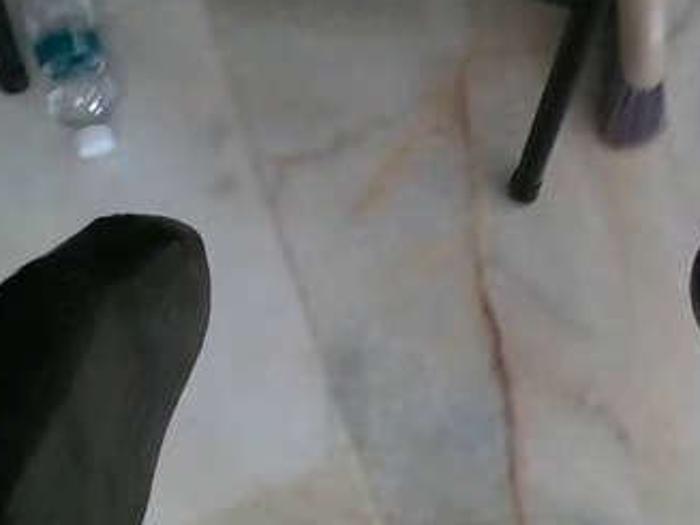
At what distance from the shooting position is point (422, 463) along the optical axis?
0.674 meters

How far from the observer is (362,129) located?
2.304 feet

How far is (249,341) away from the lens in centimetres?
69.0

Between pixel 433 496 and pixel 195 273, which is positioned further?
pixel 433 496

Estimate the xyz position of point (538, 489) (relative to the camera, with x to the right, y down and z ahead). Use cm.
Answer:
(14.5, 17.2, 66.8)

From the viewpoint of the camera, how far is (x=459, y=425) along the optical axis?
67.6 centimetres

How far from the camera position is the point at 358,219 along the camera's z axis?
696 millimetres

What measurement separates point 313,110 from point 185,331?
62.3 cm

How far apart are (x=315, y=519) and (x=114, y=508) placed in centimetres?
62.2

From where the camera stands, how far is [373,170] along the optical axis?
699mm

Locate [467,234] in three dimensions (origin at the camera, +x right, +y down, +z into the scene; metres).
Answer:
(0.095, -0.023, 0.690)

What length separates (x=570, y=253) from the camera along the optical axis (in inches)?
26.97

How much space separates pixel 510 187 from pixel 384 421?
0.207 metres

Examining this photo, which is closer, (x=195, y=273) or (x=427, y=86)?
(x=195, y=273)

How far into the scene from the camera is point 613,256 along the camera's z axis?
68.3 centimetres

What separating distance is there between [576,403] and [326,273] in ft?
0.722

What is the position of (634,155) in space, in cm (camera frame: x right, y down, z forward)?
(23.3, -8.7, 69.0)

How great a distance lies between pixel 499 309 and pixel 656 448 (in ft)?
0.525

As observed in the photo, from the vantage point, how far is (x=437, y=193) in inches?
27.34

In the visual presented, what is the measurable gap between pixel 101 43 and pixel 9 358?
67.6 centimetres

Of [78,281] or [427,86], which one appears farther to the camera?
[427,86]

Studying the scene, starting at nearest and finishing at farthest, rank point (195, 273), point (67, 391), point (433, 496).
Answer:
point (67, 391) < point (195, 273) < point (433, 496)

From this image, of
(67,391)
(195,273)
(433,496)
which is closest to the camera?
(67,391)
